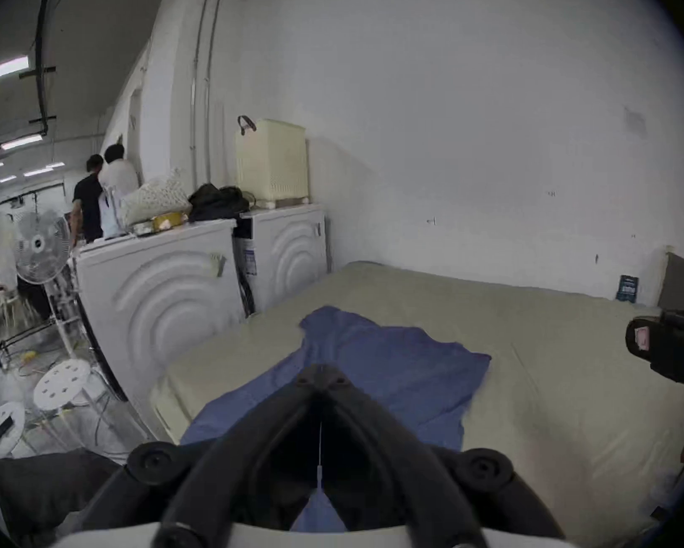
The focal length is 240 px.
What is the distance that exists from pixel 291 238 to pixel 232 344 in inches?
23.98

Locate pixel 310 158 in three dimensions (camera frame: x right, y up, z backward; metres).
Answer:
(-0.194, 0.744, -1.412)

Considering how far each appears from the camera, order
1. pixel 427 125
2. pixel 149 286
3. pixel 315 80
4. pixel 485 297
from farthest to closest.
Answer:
pixel 315 80
pixel 427 125
pixel 485 297
pixel 149 286

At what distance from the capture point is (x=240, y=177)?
1.175 m

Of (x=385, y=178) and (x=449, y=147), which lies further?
(x=385, y=178)

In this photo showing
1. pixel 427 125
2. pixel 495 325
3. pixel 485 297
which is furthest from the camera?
pixel 427 125

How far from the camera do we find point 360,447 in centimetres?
6.5

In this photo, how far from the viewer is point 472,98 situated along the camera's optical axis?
34.00 inches

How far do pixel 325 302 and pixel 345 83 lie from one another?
127.9 cm

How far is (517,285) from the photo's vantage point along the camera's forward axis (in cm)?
104.4

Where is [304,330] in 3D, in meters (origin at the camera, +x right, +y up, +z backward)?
(-0.112, -0.175, -0.710)

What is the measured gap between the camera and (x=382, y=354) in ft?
1.932

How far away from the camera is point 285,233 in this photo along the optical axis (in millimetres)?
1058

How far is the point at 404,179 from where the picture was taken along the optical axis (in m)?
1.192

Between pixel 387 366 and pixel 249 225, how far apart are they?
2.357 ft

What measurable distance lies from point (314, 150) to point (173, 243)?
1107 millimetres

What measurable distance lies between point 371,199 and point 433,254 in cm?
46.5

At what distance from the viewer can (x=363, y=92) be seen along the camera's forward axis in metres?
1.117

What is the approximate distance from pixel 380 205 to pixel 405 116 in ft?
1.727

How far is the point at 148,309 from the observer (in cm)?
54.0

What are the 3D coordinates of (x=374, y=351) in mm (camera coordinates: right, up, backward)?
(88, -202, -601)

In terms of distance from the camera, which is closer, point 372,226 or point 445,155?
point 445,155

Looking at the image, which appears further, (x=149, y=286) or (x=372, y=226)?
(x=372, y=226)
